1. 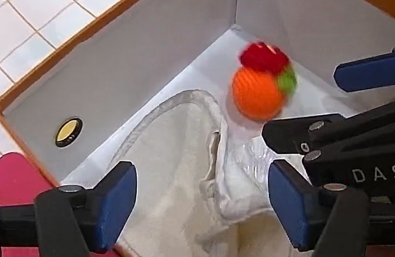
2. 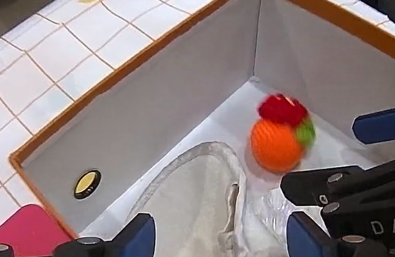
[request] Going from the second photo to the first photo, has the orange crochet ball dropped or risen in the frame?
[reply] Risen
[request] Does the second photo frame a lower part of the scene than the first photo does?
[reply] No
